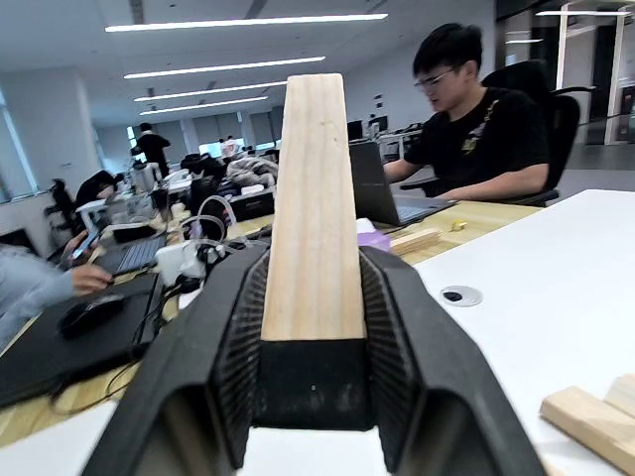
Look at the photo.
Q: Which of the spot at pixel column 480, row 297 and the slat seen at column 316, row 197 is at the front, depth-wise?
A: The slat seen at column 316, row 197.
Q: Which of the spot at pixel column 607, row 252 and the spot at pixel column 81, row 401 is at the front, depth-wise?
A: The spot at pixel column 81, row 401.
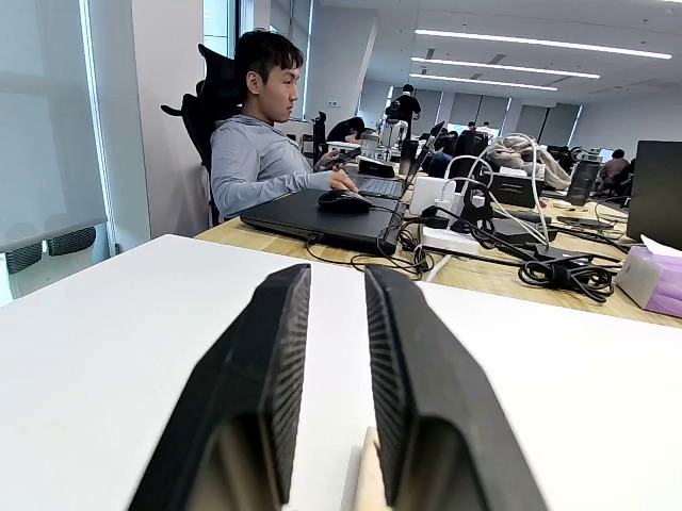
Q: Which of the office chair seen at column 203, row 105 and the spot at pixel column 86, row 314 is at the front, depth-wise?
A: The spot at pixel column 86, row 314.
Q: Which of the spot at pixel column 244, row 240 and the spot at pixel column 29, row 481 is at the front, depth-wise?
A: The spot at pixel column 29, row 481.
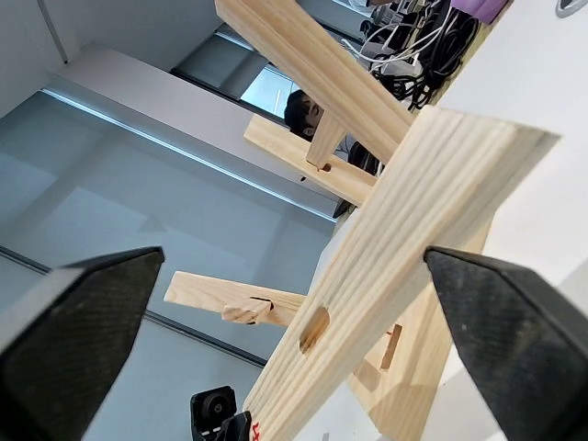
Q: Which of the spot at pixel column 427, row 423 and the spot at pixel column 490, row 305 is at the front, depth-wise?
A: The spot at pixel column 490, row 305.
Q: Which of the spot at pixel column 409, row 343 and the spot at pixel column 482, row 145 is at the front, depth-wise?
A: The spot at pixel column 482, row 145.
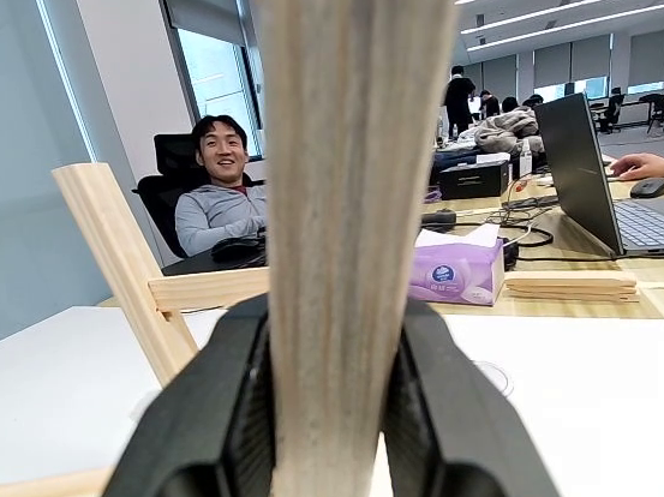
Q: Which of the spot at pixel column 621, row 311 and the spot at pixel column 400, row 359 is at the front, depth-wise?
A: The spot at pixel column 400, row 359.
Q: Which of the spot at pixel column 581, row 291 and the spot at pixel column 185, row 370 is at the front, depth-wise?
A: The spot at pixel column 185, row 370.
